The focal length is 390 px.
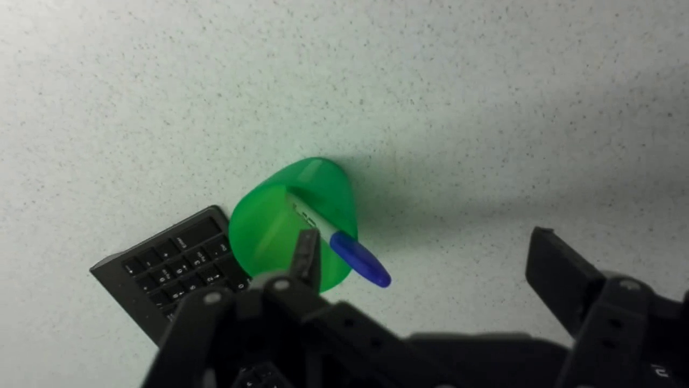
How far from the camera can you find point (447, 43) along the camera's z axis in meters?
0.252

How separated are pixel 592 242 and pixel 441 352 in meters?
0.267

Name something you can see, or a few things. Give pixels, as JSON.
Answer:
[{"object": "marker", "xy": [317, 221]}]

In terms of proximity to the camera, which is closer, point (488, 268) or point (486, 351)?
point (486, 351)

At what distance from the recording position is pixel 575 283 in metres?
0.128

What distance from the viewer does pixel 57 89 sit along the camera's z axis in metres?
0.301

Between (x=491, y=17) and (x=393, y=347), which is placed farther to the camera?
(x=491, y=17)

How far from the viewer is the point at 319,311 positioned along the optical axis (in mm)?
97

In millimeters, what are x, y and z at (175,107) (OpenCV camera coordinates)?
(-128, -66, 295)

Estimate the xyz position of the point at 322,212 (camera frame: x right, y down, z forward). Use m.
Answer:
(-0.015, 0.011, 0.247)

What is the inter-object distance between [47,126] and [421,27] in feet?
0.979

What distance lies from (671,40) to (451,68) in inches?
5.01

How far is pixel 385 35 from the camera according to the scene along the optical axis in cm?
25.5

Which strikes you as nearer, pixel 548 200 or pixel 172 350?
pixel 172 350

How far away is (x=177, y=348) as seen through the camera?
0.090 meters

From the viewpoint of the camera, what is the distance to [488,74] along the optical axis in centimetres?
25.7

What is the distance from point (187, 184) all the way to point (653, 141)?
0.341 metres

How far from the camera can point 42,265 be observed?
385mm
